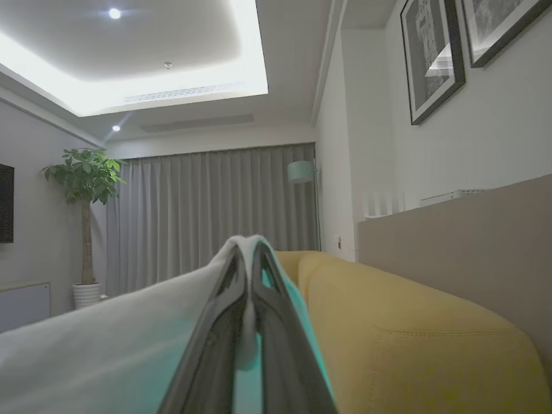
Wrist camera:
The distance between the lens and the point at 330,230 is 8.9 feet.
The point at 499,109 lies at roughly 3.2 feet from the camera.
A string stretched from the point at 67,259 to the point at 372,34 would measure 12.2 feet.
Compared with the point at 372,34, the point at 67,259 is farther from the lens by 3.4 feet.
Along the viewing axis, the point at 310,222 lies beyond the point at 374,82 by 6.2 feet.
